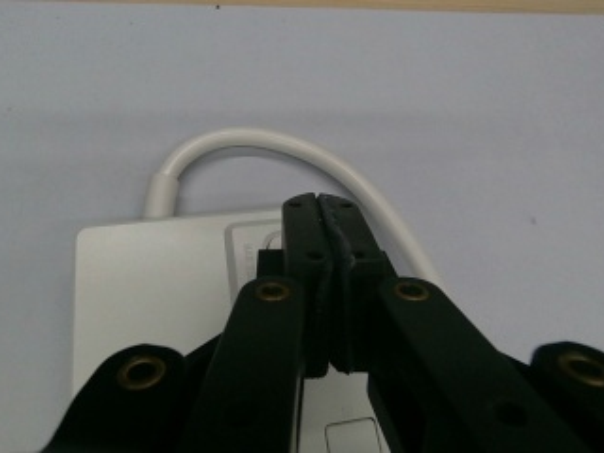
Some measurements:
Q: Range to the strip located at (x=151, y=302)? Don't use digits. (Use "n/a" if it's out of view.)
A: eleven centimetres
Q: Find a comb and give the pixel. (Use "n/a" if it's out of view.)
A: n/a
Q: depth from camera for pixel (x=191, y=234)
Don't use digits.
A: twelve centimetres
